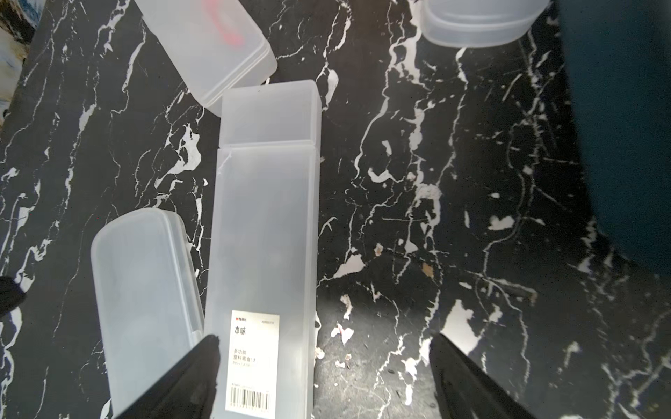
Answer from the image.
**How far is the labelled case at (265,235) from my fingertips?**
7.6 cm

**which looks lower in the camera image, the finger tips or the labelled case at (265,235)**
the finger tips

